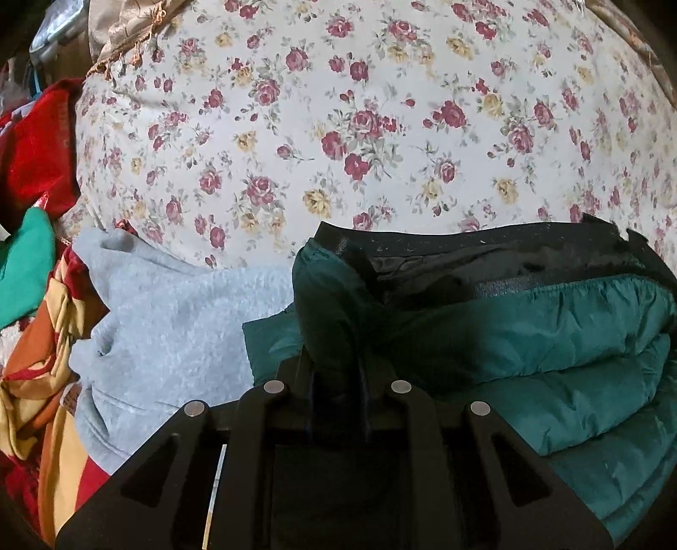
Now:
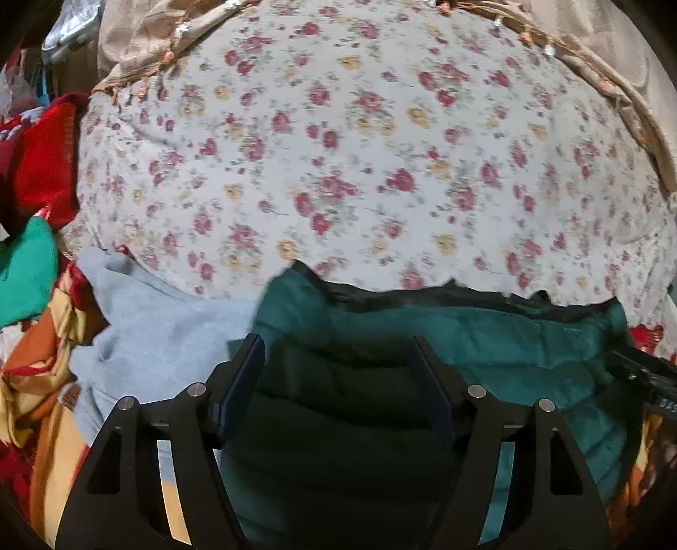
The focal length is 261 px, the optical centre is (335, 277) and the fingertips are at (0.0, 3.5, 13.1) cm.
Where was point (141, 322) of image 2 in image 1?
[143, 306]
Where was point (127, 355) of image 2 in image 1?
[129, 346]
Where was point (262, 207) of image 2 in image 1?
[281, 153]
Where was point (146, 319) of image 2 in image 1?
[148, 301]
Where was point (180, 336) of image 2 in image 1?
[186, 318]
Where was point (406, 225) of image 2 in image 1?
[461, 166]
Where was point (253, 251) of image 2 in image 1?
[273, 206]
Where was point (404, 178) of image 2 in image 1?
[452, 111]
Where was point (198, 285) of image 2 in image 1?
[209, 255]
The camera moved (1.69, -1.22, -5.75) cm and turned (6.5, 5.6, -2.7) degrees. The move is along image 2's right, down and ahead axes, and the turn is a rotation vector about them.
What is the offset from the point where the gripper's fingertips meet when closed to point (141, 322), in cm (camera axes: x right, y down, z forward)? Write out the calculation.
Same point in image 1: (143, 306)
Lens distortion: too large to triangulate
Depth by eye ≈ 22.8 cm
Right of the camera ≈ -21.4 cm
Down from the camera ≈ 5.0 cm
From the fingertips = (right, down, depth) - fingertips = (-21.4, 5.0, 22.8) - (0.0, 3.5, 13.1) = (-21.4, 1.5, 9.7) cm
Between the fingers? no
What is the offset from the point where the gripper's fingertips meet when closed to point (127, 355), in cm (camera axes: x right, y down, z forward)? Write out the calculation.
Same point in image 1: (129, 346)
Lens distortion: too large to triangulate
Depth by eye ≈ 21.8 cm
Right of the camera ≈ -23.7 cm
Down from the camera ≈ 8.9 cm
From the fingertips = (right, down, depth) - fingertips = (-23.7, 8.9, 21.8) - (0.0, 3.5, 13.1) = (-23.7, 5.4, 8.7) cm
Between the fingers? no
